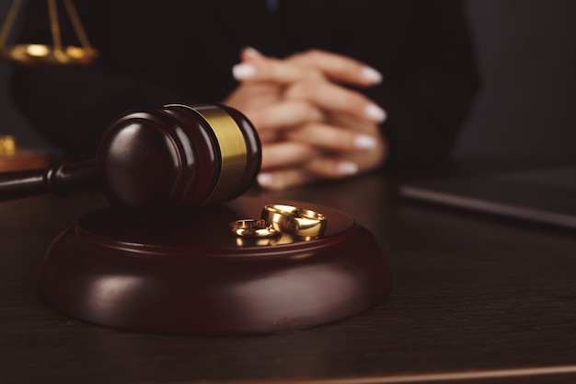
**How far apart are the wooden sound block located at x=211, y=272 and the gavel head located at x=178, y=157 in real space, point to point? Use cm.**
4 cm

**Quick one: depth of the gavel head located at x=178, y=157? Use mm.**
347 mm

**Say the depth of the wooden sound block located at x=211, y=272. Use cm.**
33 cm

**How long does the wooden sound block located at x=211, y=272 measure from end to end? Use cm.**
11 cm

